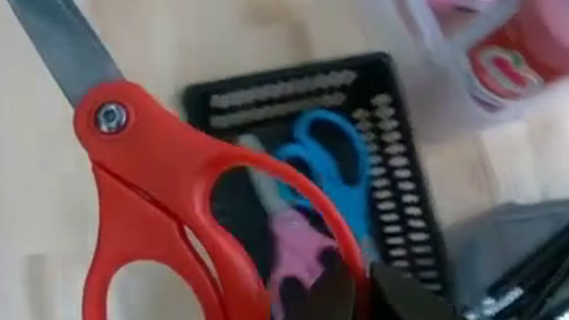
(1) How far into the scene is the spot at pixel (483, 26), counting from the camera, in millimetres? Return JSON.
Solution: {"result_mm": 241}
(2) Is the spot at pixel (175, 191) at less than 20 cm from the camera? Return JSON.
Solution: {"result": true}
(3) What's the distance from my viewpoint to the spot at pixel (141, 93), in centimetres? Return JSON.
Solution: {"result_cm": 11.1}
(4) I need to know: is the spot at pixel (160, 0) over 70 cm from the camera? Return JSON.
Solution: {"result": false}
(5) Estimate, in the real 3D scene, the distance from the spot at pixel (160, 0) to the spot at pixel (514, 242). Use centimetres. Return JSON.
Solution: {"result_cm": 26.0}
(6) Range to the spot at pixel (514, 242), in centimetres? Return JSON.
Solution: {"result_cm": 32.5}
